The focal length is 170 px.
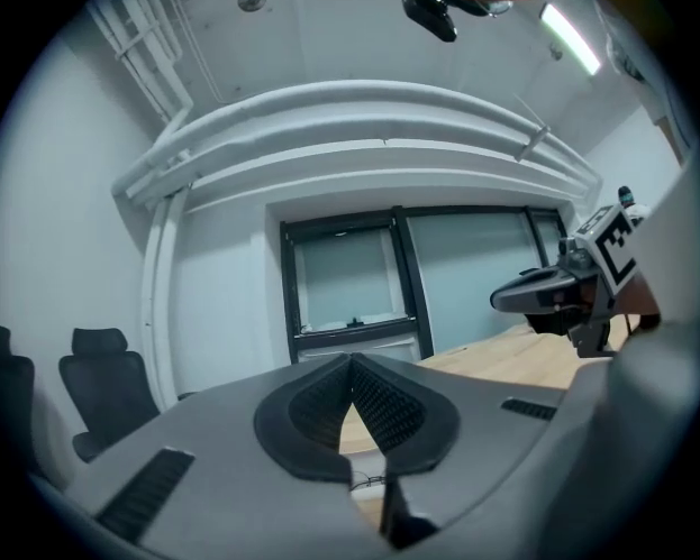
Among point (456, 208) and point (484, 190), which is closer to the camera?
point (484, 190)

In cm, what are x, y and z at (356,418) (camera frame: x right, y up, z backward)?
(1.9, -41.2, -42.4)

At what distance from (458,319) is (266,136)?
1777mm

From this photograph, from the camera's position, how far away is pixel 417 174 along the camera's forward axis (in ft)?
3.367

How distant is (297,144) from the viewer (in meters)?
0.752

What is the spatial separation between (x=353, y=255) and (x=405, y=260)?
0.385 m

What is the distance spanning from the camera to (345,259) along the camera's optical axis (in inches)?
49.61

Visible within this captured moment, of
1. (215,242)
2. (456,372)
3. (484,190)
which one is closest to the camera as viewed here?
(456,372)

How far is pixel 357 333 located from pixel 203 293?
102.2cm

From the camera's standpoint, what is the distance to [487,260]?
1286 mm

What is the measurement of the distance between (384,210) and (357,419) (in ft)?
4.315

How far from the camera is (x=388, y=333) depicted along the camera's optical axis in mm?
1100

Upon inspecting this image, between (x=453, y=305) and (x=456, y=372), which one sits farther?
(x=453, y=305)

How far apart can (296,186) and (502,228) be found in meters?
1.979

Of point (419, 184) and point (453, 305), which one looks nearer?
point (419, 184)

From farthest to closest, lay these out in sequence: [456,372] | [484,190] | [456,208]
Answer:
1. [456,208]
2. [484,190]
3. [456,372]

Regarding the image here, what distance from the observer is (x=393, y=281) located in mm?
1239

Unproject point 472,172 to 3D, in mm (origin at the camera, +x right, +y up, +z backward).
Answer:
(1015, 891, -1064)

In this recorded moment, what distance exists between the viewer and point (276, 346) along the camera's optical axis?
34.69 inches

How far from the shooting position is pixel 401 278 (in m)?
1.206

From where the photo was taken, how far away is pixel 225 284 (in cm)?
87.4

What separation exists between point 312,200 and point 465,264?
51.84 inches

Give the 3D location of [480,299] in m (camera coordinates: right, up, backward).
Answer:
(1.109, -0.170, -1.227)
